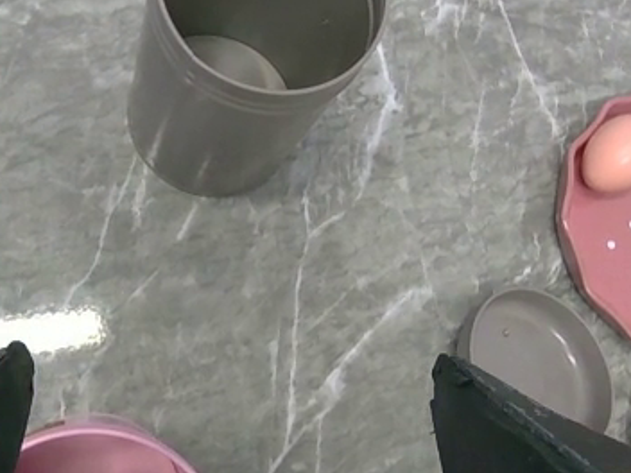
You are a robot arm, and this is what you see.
What's the depth of the grey lid at pixel (533, 361) in this frame? In millimeters, please.
Answer:
479mm
Could you estimate how far the grey tub at pixel (251, 29) is from the camera? In millimeters, please.
Answer:
432mm
Order the spot at pixel (368, 95) and the spot at pixel (248, 169) by distance to the camera: which is closest?
Answer:
the spot at pixel (248, 169)
At what distance from the camera does the peach egg at pixel (622, 151) appear? In millimeters, please.
Answer:
487mm
In terms of distance from the camera, does the spot at pixel (216, 366) exceed the spot at pixel (492, 147)? True or false?
Answer:
false
Is the spot at pixel (311, 33) nearer the camera than the spot at pixel (458, 412), or is it the reverse?
Answer:
the spot at pixel (458, 412)
